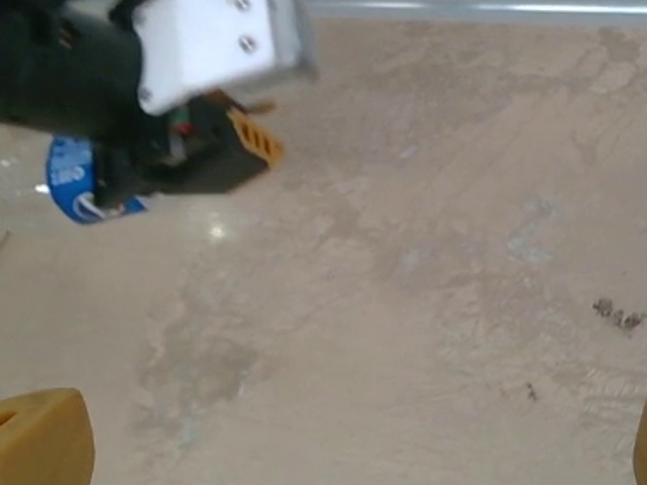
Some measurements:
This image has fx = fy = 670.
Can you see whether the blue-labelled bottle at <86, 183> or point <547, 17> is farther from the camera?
Point <547, 17> is further.

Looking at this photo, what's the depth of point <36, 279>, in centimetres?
Roughly 54.4 centimetres from the viewpoint.

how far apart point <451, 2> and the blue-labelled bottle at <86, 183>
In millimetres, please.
413 millimetres or so.

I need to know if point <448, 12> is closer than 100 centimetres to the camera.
Yes.

